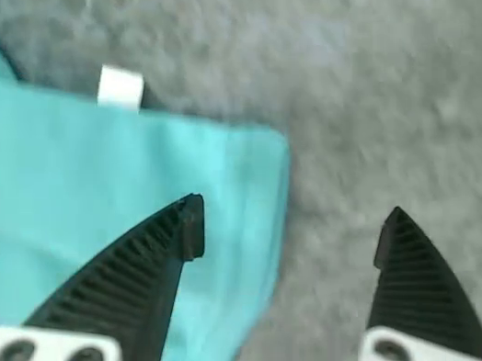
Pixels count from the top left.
the small white tag near 120,87 grip opening: 1.5 centimeters.
